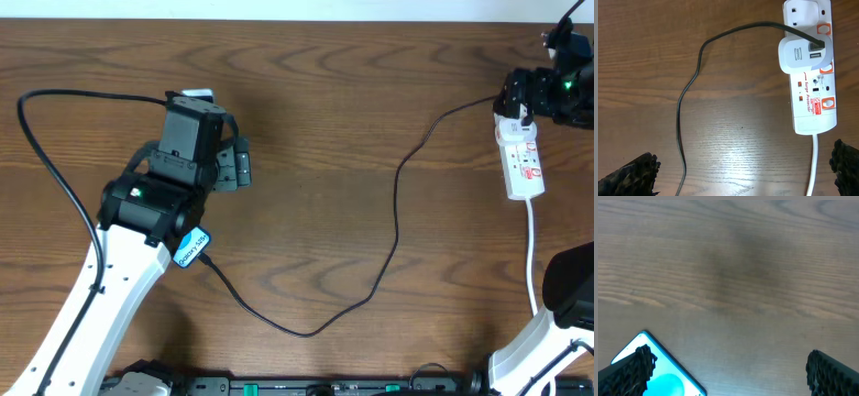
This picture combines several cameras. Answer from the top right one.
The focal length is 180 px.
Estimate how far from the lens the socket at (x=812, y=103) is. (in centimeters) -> Approx. 26.2 centimeters.
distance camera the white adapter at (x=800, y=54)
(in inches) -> Approx. 8.8 inches.
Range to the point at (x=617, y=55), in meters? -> Approx. 0.351 meters.
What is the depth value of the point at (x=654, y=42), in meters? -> Approx. 0.329 meters.
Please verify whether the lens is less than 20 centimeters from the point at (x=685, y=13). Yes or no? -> No.
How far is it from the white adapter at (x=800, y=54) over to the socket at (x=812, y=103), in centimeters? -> Approx. 8.2 centimeters.
